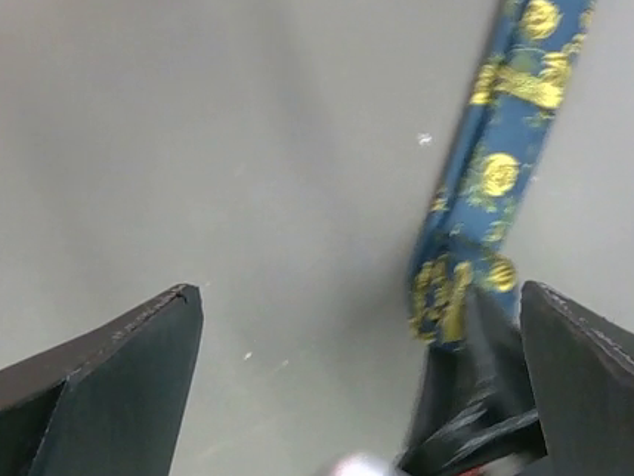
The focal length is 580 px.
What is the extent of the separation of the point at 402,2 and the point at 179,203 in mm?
164

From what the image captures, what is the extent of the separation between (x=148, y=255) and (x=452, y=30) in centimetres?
20.9

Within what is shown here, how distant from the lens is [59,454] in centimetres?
8.4

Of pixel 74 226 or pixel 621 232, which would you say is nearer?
pixel 74 226

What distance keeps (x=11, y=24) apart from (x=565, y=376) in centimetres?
27.8

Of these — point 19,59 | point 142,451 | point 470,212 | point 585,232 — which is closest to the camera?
point 142,451

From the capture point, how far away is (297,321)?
0.326 m

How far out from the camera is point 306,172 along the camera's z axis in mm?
315

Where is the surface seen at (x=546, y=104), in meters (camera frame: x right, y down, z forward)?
(0.133, -0.078, 0.324)

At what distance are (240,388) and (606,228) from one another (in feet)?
0.832

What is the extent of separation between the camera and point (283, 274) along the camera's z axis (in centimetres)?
32.0

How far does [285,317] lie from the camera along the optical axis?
1.063ft

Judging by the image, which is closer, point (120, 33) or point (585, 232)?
point (120, 33)

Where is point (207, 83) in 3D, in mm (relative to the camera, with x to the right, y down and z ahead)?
(-55, -79, 296)

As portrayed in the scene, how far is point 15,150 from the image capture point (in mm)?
280

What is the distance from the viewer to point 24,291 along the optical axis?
29.0 cm

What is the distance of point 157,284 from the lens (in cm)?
30.5

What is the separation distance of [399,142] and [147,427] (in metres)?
0.243

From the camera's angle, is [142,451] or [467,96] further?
[467,96]

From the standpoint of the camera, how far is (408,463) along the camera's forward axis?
0.777 feet

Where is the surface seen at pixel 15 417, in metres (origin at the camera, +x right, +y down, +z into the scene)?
(-0.037, 0.022, 0.074)

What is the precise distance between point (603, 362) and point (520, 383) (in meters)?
0.155

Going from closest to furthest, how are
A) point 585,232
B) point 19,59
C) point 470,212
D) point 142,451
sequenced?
point 142,451 < point 19,59 < point 470,212 < point 585,232
